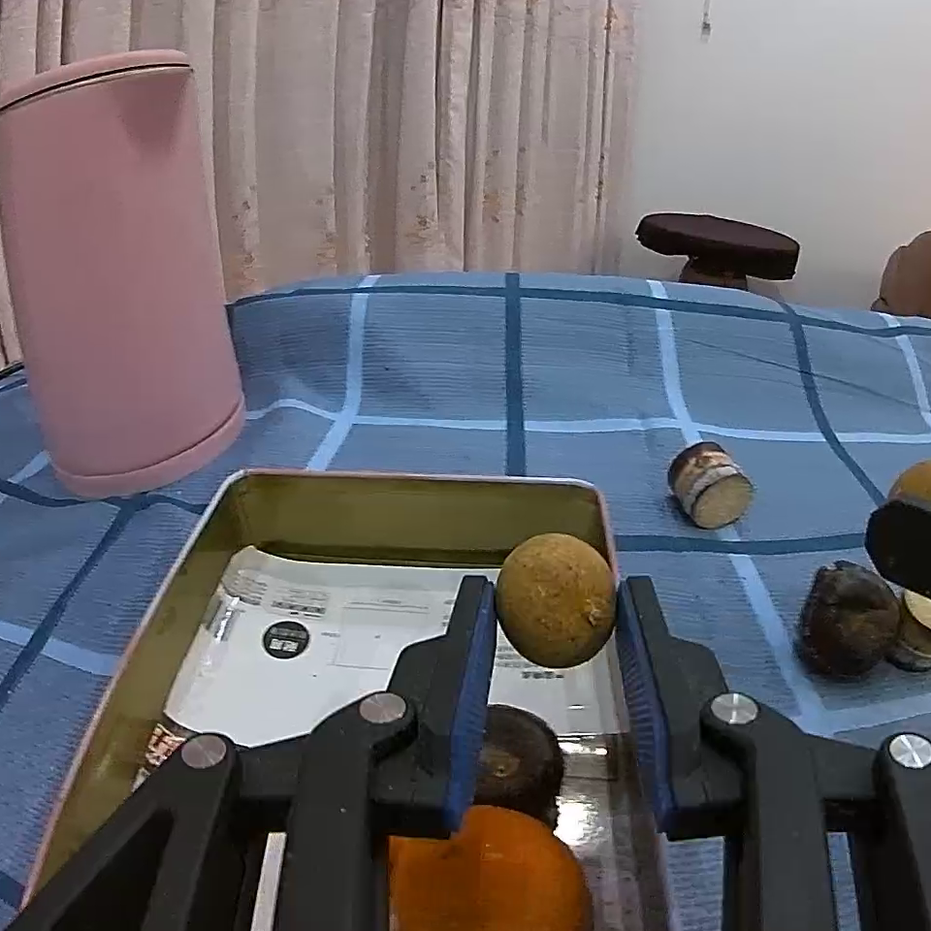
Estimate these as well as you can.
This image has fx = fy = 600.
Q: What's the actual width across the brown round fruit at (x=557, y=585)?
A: 23 mm
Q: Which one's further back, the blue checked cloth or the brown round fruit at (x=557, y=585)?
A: The blue checked cloth
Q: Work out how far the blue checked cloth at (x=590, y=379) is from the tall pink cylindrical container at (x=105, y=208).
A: 299 mm
